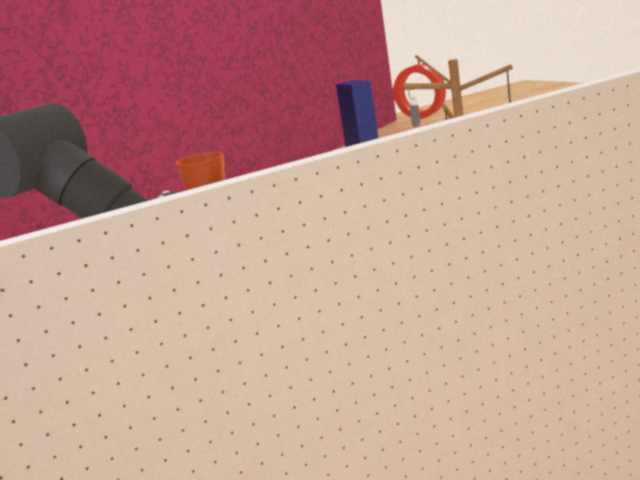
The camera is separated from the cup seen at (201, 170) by 134.3 centimeters.
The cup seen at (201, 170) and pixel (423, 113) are 45.2 centimeters apart.
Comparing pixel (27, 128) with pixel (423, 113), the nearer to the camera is pixel (27, 128).
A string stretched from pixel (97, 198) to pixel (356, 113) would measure 339.9 centimeters.
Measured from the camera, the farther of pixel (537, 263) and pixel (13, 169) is pixel (537, 263).
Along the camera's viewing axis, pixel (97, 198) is 88.1 centimeters out.
